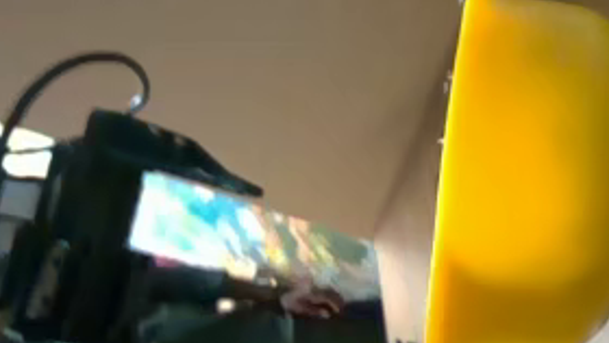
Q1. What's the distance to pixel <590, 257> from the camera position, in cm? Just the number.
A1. 9.8

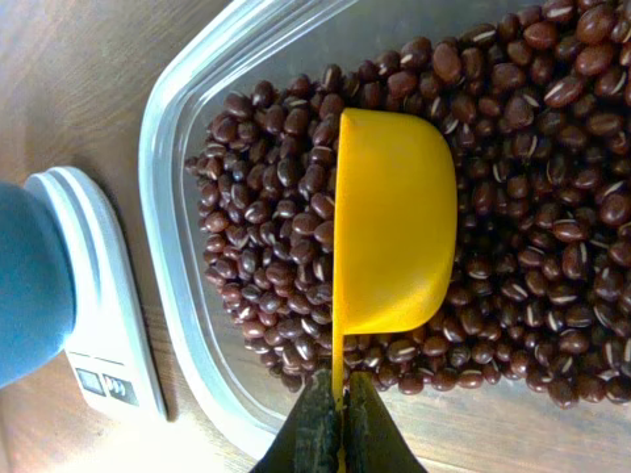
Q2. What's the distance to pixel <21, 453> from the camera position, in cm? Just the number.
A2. 84.2

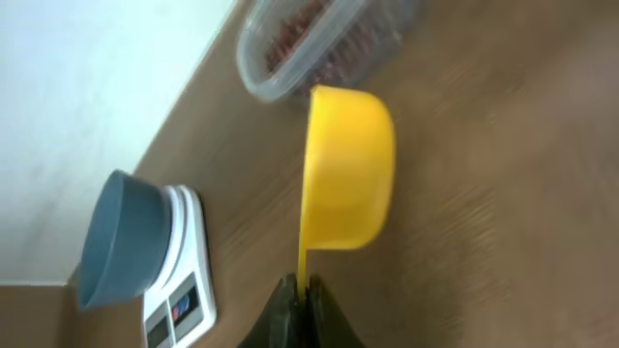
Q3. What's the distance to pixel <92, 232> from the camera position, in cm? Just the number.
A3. 44.1

